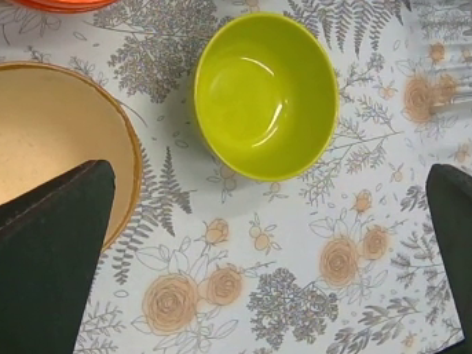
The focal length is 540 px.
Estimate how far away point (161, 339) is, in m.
0.359
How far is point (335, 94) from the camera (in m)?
0.390
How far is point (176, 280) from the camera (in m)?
0.369
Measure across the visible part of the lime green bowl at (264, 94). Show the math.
Physical size ~ 11.3 cm
Edges: (266, 13), (266, 181)
Size in the image = 181 - 13 = 168 px
